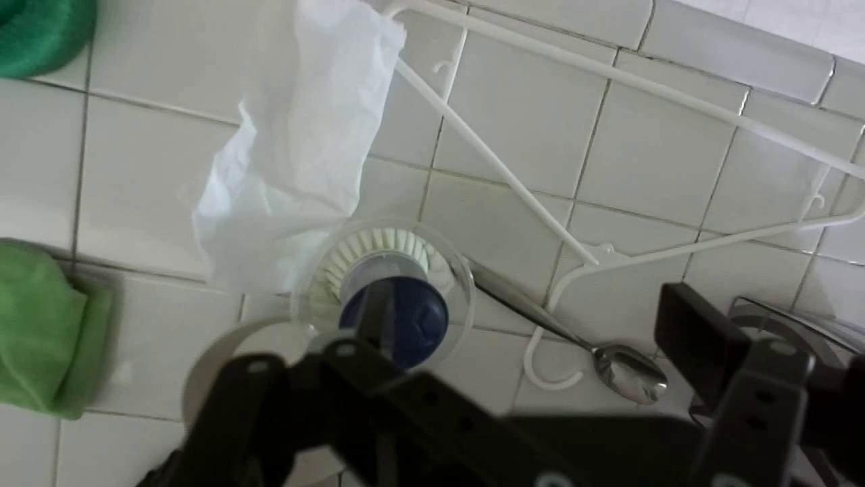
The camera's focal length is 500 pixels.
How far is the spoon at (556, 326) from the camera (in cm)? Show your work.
Real size ≈ 18.2 cm
Edges: (471, 272), (662, 394)
Size in the image = √((662 - 471)² + (394 - 272)²) = 227 px
Distance = focal length × real size / size in the image = 500 × 18.2 / 227 = 40.1 cm
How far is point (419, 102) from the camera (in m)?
0.34
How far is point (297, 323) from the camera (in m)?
0.34
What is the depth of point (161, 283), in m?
0.34
